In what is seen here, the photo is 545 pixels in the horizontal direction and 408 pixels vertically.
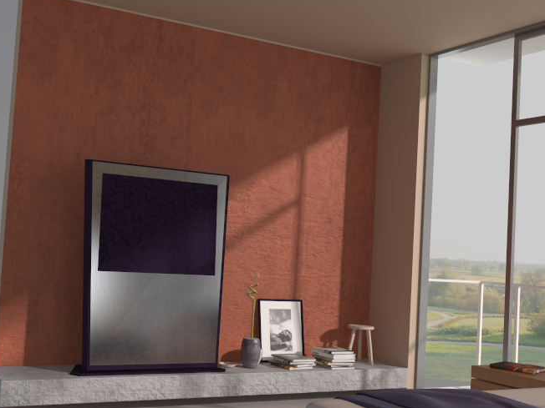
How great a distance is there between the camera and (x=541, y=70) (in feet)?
76.2

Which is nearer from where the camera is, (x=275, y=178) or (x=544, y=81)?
(x=275, y=178)

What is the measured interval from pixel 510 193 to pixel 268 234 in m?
2.08

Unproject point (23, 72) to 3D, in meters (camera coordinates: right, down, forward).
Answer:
(-1.90, -1.01, 5.61)

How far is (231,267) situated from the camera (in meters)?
6.48

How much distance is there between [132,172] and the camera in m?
5.63

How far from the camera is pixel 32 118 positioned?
5637mm

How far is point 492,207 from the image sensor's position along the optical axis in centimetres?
2315

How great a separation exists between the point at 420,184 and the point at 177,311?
258 cm

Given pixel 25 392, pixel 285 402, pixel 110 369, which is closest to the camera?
pixel 25 392

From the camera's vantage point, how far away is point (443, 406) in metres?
3.28

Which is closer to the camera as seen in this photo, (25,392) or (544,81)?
(25,392)

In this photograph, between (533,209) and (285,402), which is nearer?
(285,402)

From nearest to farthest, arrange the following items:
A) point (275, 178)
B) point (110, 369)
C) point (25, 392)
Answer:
point (25, 392) < point (110, 369) < point (275, 178)

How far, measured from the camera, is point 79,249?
5.80 meters

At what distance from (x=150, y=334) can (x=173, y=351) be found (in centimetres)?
24

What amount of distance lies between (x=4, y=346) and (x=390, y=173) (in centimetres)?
381

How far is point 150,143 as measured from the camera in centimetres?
613

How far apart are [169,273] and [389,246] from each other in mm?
2351

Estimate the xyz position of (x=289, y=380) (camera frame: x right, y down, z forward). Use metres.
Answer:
(0.14, 1.44, 6.08)

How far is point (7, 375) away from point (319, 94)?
12.2 feet

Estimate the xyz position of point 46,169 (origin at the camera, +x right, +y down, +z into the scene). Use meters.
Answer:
(-1.75, -0.27, 5.68)

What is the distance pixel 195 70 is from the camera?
6355mm
